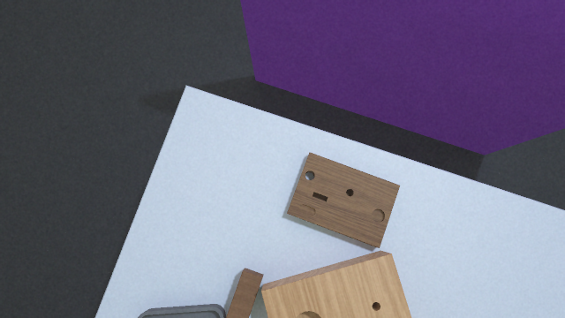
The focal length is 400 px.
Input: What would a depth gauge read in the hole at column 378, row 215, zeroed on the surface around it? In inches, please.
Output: 0.2 in
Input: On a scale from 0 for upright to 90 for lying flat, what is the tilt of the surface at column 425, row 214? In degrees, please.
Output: 90°
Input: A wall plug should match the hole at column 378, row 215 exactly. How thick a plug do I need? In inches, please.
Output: 0.8 in
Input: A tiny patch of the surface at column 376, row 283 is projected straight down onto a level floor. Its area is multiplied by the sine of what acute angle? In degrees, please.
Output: 90°
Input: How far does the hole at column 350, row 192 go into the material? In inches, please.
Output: 0.6 in
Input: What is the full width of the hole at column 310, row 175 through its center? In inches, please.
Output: 0.6 in
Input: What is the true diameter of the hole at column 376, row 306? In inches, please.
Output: 0.4 in
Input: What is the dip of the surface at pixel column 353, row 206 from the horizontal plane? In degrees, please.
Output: 0°
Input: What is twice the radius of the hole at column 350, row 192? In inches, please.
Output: 0.4 in
